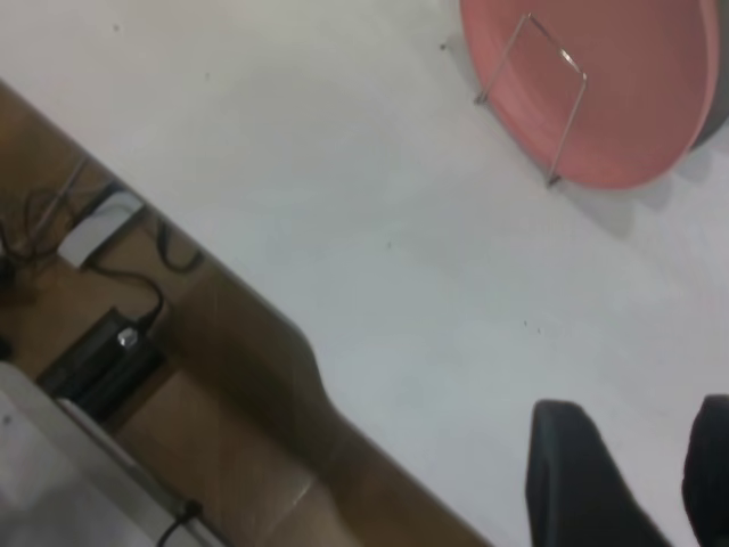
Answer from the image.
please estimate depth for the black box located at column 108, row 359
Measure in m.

~1.269 m.

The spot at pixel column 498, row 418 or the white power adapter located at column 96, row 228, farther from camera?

The white power adapter located at column 96, row 228.

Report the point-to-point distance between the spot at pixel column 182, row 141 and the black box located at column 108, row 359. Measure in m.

~0.868 m.

